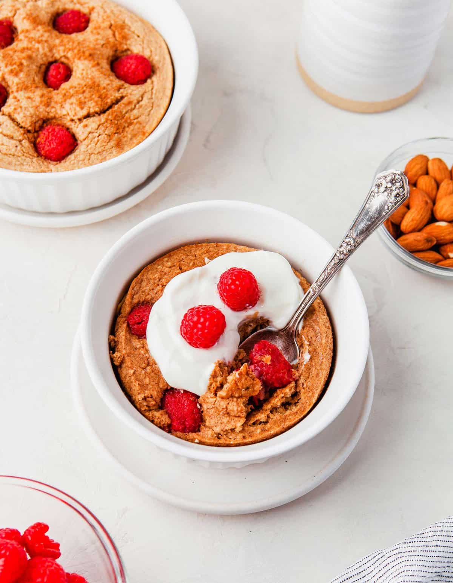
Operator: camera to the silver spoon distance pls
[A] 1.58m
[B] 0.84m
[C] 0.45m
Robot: C
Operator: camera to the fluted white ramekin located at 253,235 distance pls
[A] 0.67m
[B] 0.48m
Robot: B
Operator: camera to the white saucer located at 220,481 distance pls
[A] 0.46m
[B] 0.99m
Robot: A
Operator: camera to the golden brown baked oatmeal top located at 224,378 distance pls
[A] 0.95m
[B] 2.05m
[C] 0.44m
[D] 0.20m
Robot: C
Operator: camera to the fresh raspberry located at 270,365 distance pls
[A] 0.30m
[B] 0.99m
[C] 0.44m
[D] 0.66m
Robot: C
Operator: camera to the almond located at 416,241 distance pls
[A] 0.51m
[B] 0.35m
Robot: A
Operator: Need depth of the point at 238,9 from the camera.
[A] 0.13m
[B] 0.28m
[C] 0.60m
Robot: C
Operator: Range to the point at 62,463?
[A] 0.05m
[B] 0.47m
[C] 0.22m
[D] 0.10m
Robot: B
